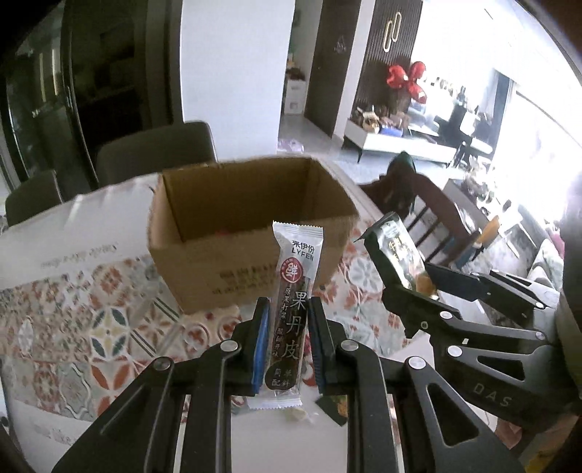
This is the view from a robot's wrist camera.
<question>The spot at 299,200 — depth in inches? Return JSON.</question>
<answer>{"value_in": 15.1}</answer>
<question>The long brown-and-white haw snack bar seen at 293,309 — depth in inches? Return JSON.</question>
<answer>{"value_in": 4.4}</answer>
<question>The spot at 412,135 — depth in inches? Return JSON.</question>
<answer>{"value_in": 88.6}</answer>
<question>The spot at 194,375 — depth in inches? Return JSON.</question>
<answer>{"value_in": 2.6}</answer>
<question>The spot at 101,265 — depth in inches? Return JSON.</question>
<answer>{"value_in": 12.5}</answer>
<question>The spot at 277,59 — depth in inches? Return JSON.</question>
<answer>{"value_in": 36.4}</answer>
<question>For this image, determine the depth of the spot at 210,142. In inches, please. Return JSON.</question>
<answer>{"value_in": 22.1}</answer>
